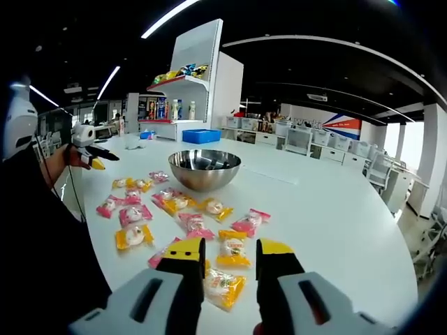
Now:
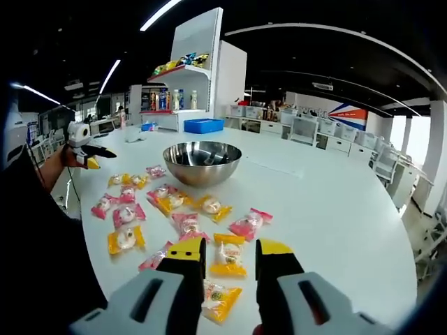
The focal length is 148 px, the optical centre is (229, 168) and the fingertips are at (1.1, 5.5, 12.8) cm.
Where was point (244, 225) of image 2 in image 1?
[245, 223]
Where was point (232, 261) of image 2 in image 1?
[237, 253]
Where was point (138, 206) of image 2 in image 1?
[144, 207]
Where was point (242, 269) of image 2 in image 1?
[246, 260]
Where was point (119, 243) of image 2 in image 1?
[127, 239]
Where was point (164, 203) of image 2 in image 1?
[170, 204]
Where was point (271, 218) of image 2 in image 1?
[269, 217]
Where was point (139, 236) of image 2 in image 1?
[147, 233]
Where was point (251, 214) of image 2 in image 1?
[251, 213]
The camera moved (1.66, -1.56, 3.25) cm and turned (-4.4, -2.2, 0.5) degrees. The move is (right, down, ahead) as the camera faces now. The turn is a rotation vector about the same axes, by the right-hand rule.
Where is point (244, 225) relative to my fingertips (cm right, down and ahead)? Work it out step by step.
In image 1: (245, 223)
Lens distortion: small
Without the rotation = (245, 223) rotated by (4.4, 2.2, -0.5) degrees = (251, 210)
Shift in y = 210 - 225 = -15 px
Pixels from centre = 210 - 168 = 42 px
Depth = (focal length * move down - pixels from centre * move ahead) / shift = (148 * (-1.56) - 42 * 3.25) / (-15) = (-230.88 - 136.5) / (-15) = -367.38 / (-15) = 24.5 cm
Right of the camera: about 2.6 cm
Down from the camera: about 10.0 cm
From the fingertips = (right, down, depth) - fingertips = (2.6, 10.0, 24.5) - (1.1, 5.5, 12.8) = (1.5, 4.5, 11.7) cm
Is that point where the fingertips would close? no
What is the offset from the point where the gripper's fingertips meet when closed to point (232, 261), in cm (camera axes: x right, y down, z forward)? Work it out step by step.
In image 1: (237, 253)
Lens distortion: too large to triangulate
Estimated depth: about 17.6 cm
Right of the camera: about 0.4 cm
Down from the camera: about 13.0 cm
From the fingertips = (right, down, depth) - fingertips = (0.4, 13.0, 17.6) - (1.1, 5.5, 12.8) = (-0.7, 7.5, 4.8) cm
Is that point where the fingertips would close? no
